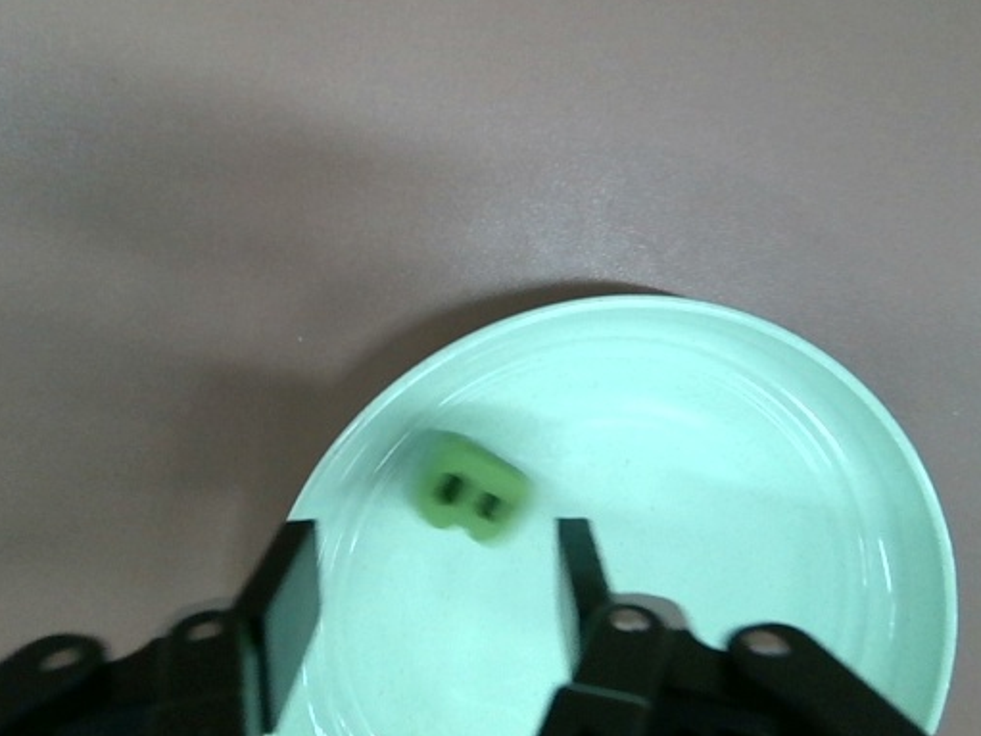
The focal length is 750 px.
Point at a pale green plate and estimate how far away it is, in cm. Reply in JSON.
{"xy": [745, 483], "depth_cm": 22.1}
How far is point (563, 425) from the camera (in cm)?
21.3
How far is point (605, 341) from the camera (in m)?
0.20
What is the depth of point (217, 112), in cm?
20.3
